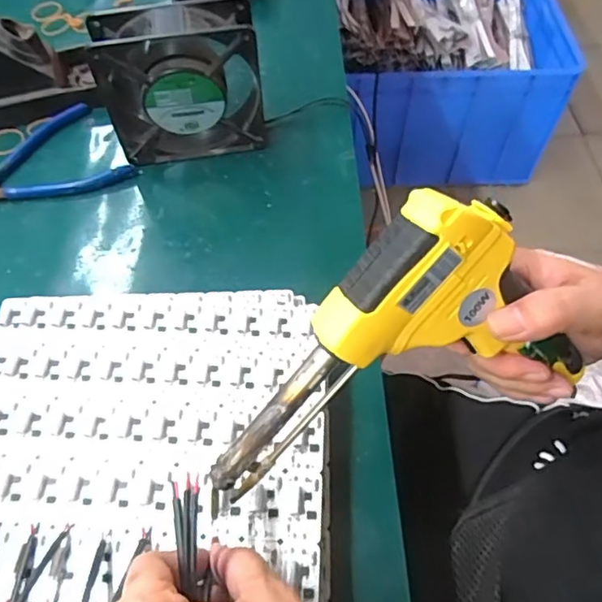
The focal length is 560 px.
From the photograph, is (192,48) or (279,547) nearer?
(279,547)

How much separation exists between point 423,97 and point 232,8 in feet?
3.317

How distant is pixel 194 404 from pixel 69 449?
2.82 inches

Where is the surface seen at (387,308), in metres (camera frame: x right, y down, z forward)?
(0.036, 0.003, 0.233)

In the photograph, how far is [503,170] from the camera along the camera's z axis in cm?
149.8

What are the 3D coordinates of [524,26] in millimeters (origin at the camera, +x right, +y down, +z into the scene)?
(608, -750, 1509)

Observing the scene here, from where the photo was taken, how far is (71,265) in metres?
0.423

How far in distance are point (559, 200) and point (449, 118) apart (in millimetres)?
454

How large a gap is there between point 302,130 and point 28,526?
366mm

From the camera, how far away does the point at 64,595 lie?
0.270 meters

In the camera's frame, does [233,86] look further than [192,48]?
Yes

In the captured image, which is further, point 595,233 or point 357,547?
point 595,233

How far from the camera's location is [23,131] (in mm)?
510

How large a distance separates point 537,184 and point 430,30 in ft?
1.766

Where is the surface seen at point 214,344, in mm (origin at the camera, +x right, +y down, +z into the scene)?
(-53, 26, 341)

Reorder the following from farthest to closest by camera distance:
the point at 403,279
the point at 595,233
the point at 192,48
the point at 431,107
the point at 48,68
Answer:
the point at 595,233
the point at 431,107
the point at 48,68
the point at 192,48
the point at 403,279

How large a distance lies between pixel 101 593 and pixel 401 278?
0.206 metres

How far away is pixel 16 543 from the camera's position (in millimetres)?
283

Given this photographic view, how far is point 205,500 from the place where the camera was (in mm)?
294

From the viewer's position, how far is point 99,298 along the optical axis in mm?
363

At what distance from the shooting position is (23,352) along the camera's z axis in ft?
1.127

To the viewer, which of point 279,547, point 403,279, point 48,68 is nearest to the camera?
point 403,279

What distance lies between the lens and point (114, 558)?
279 mm
